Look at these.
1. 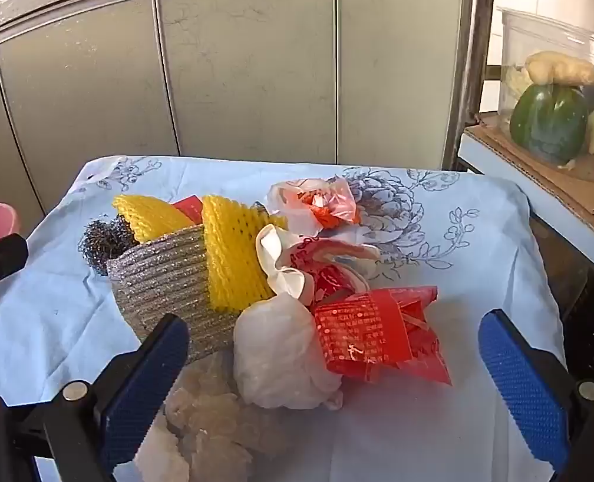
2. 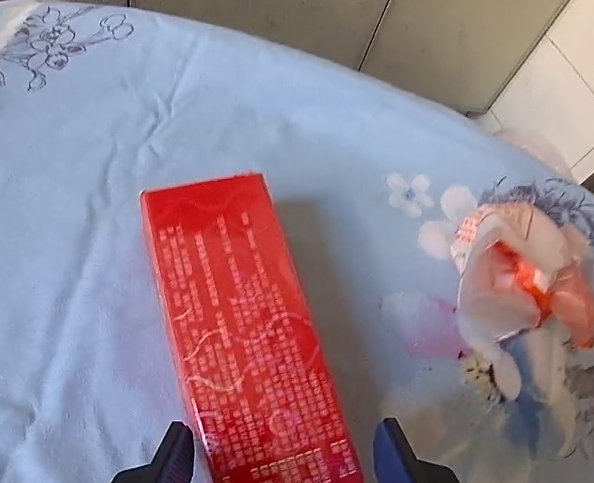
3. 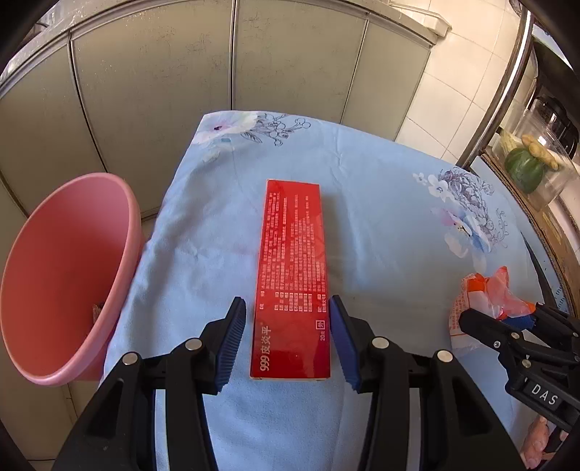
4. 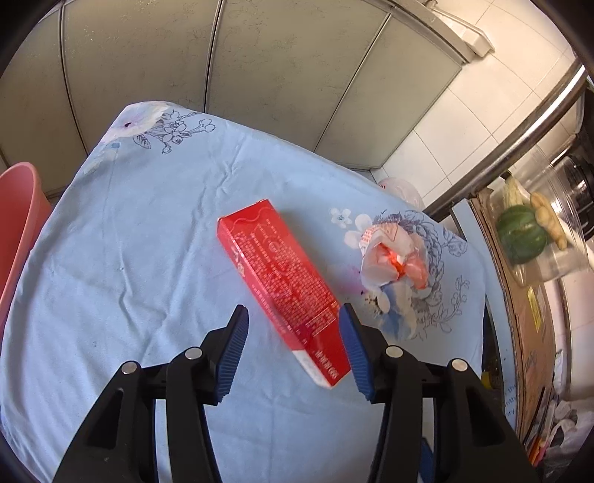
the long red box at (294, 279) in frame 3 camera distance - 12 cm
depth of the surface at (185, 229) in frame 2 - 13 cm
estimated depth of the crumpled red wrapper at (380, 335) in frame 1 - 17 cm
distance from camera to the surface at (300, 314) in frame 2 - 12 cm
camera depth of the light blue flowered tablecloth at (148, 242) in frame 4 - 15 cm
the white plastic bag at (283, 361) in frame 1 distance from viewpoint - 17 cm
